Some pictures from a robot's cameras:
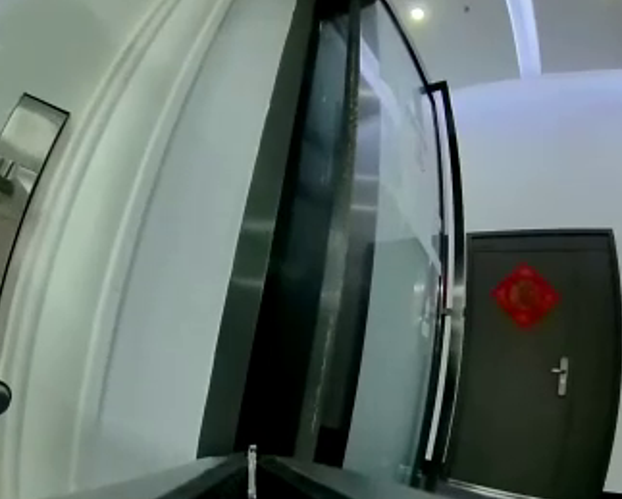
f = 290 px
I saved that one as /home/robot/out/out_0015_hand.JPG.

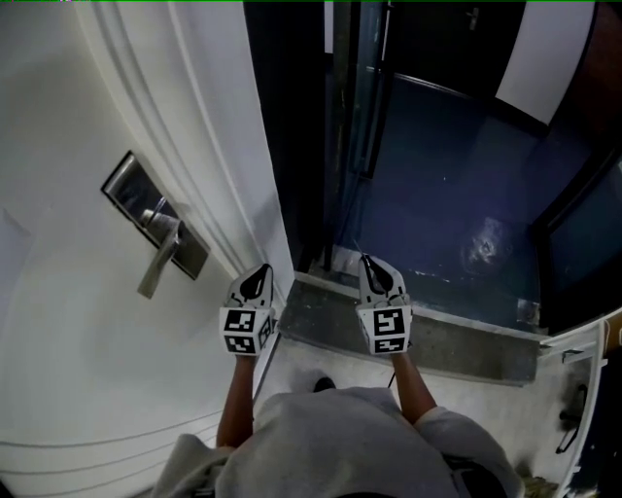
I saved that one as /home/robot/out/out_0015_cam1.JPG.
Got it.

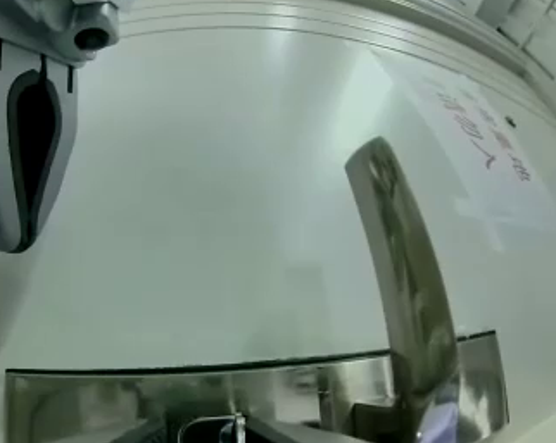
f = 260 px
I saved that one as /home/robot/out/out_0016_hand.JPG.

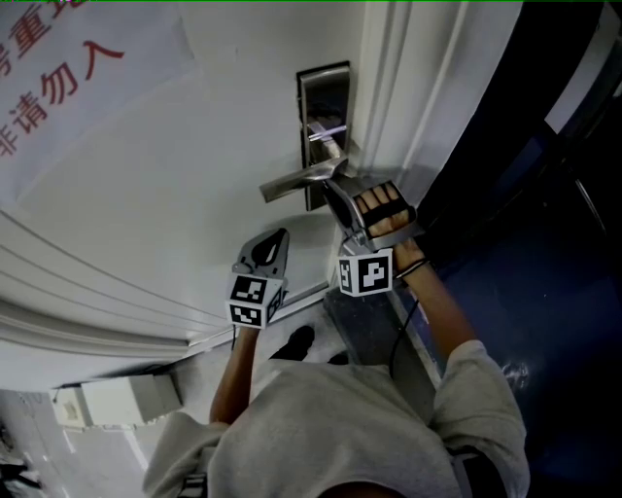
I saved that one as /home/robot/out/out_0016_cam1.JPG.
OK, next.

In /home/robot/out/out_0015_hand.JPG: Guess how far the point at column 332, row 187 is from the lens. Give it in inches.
About 18.6 in.
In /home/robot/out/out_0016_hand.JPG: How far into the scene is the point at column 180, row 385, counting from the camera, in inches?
About 3.9 in.
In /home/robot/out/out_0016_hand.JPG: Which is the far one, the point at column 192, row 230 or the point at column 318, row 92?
The point at column 318, row 92.
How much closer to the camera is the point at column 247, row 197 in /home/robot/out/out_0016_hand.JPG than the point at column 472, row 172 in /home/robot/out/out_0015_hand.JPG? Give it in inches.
110.2 in.
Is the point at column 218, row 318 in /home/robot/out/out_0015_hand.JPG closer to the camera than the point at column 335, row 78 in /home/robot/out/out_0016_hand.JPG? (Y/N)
N.
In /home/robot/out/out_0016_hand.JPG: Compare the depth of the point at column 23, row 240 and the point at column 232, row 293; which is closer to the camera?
The point at column 23, row 240.
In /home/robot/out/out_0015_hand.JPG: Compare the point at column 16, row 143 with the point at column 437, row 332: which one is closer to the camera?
The point at column 16, row 143.
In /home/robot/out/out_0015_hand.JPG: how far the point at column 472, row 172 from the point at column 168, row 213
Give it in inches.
About 129.7 in.
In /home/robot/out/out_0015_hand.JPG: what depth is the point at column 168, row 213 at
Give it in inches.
About 15.1 in.
